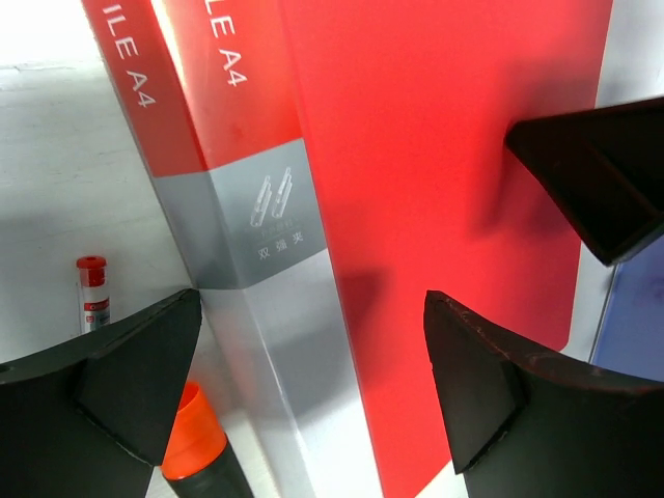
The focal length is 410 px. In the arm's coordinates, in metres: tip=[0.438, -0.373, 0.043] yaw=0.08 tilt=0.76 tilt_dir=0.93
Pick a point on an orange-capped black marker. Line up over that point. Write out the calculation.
Orange-capped black marker: pixel (198, 447)
Going straight down, the gripper lands at: (309, 298)
Gap right in the image ≈ -0.044 m
Gap up in the image ≈ -0.057 m
Image right, in the arm's axes = (cos(yaw), sin(yaw)) = (cos(0.08), sin(0.08)) = (0.997, 0.080)
Image up, in the arm's axes = (-sin(yaw), cos(yaw)) = (-0.080, 0.997)
Move = gap right × image right + gap up × image up = -0.044 × (0.997, 0.080) + (-0.057) × (-0.080, 0.997) = (-0.039, -0.060) m
Target = tip + move = (0.438, -0.373) + (-0.039, -0.060) = (0.399, -0.433) m
Distance to move = √((-0.039)² + (-0.060)²) = 0.072 m
Already lined up (within 0.02 m)? 0.072 ≥ 0.02, so no
